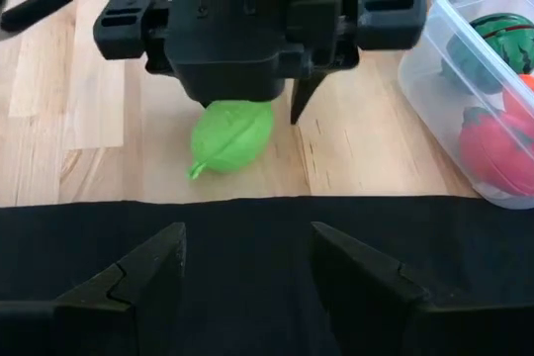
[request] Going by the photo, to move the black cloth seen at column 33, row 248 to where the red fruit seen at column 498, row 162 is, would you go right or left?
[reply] Right.
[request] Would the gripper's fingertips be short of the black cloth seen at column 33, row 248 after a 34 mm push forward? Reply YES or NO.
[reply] YES.
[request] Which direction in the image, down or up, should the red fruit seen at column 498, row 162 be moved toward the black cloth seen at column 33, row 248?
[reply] Down.
